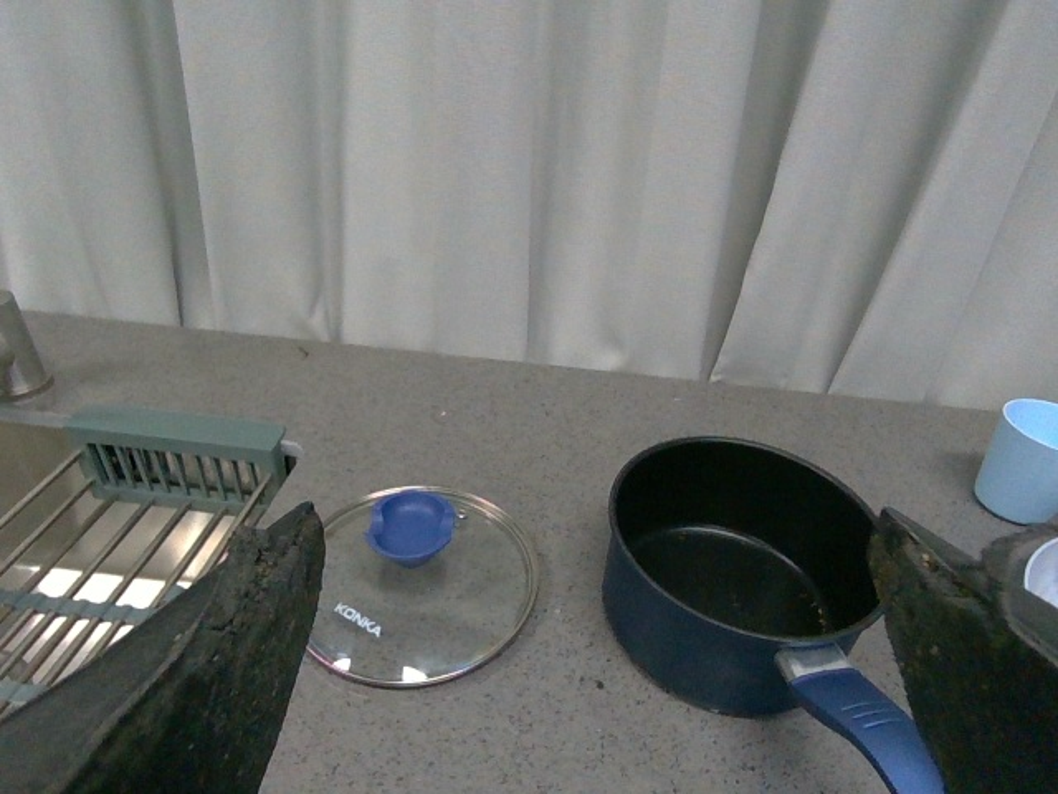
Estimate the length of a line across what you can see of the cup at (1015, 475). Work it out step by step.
True size ≈ 10.3 cm
Opposite edges: (1015, 399), (1015, 521)
Size in the image = 521 - 399 = 122 px
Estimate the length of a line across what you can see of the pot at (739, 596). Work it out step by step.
True size ≈ 15.6 cm
Opposite edges: (744, 715), (843, 486)
Size in the image = sqrt((843 - 744)^2 + (715 - 486)^2) = 249 px
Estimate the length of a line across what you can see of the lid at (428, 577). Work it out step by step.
True size ≈ 12.3 cm
Opposite edges: (414, 685), (440, 489)
Size in the image = sqrt((440 - 414)^2 + (685 - 489)^2) = 198 px
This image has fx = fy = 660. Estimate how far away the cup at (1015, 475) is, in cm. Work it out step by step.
Depth = focal length * true size / size in the image = 660 * 10.3 / 122 = 55.7 cm
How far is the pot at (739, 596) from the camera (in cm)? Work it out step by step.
Depth = focal length * true size / size in the image = 660 * 15.6 / 249 = 41.3 cm
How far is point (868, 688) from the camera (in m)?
0.313
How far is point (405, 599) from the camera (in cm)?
44.3
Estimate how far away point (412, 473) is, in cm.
55.7
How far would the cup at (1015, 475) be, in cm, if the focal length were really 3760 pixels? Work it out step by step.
Depth = focal length * true size / size in the image = 3760 * 10.3 / 122 = 317.4 cm
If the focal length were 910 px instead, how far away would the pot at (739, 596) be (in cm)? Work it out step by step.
Depth = focal length * true size / size in the image = 910 * 15.6 / 249 = 57.0 cm
